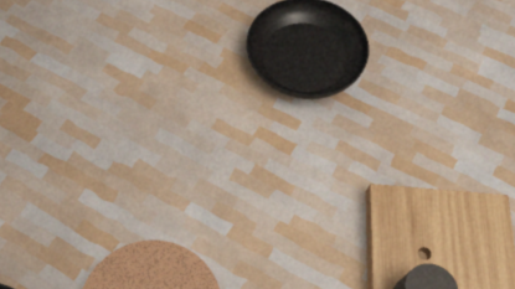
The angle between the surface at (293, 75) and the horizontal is 0 degrees.
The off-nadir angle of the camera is 29 degrees.
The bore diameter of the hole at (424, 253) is 1 cm.
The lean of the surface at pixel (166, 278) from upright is 90 degrees.
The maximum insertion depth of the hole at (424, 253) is 1 cm.
